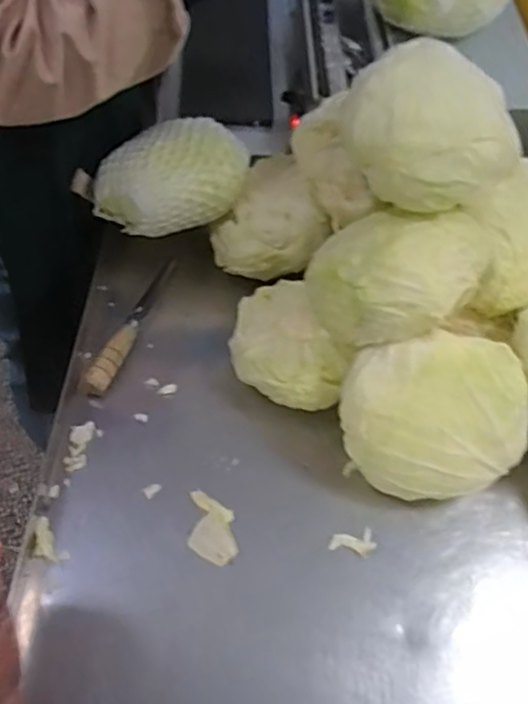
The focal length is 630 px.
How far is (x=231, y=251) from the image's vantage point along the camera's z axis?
2.291 ft

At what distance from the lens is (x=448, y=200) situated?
0.559 m

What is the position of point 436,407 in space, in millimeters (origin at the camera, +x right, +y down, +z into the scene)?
(139, 48, 559)

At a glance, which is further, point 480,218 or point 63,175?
point 63,175

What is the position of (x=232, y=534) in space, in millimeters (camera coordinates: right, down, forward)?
(-32, 168, 579)

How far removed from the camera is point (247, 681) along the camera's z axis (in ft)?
1.717

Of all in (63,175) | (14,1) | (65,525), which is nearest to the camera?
(14,1)

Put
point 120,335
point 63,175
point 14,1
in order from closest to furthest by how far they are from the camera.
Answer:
point 14,1, point 120,335, point 63,175

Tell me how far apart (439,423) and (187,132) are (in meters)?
0.396

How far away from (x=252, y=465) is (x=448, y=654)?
22.8 centimetres

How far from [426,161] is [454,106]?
47mm

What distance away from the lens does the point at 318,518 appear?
0.600 metres

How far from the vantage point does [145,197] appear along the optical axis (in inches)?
26.23

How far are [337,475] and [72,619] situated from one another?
0.923 ft

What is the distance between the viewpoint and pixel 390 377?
56.3cm

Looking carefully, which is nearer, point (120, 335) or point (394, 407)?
point (394, 407)

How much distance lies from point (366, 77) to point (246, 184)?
0.183 metres

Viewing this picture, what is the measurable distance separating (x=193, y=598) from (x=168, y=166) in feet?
1.416

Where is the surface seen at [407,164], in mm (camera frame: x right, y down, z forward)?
(114, -155, 559)

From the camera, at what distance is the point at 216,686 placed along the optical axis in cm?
51.9

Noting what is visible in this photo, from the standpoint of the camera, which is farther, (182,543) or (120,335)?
(120,335)

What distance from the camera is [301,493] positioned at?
616 millimetres

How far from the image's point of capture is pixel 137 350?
68.6cm
